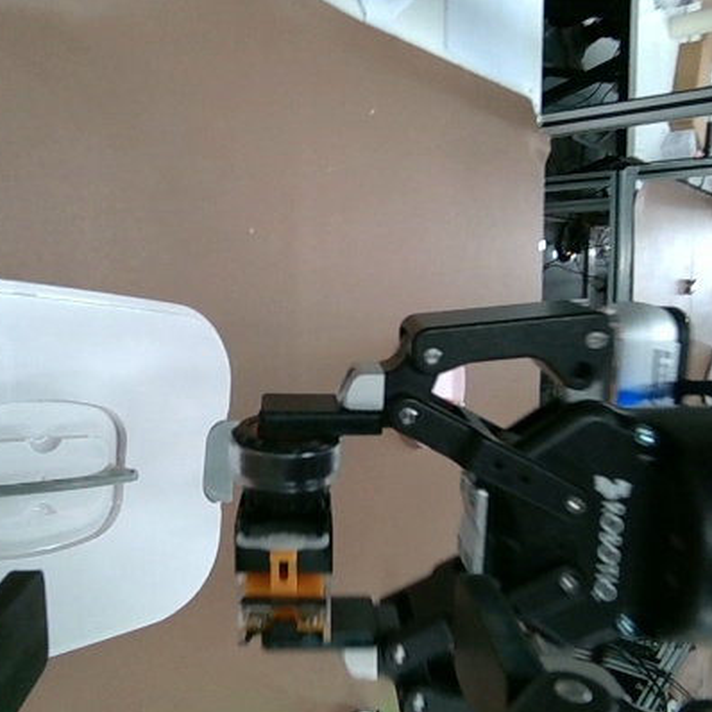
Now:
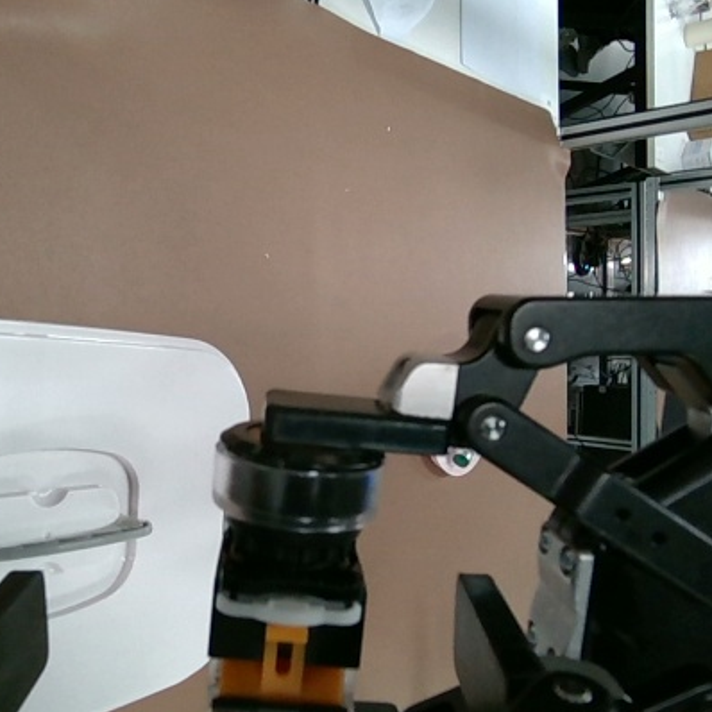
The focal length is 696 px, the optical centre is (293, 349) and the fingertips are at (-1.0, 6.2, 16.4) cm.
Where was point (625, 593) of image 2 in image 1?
[510, 514]
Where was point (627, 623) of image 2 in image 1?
[512, 534]
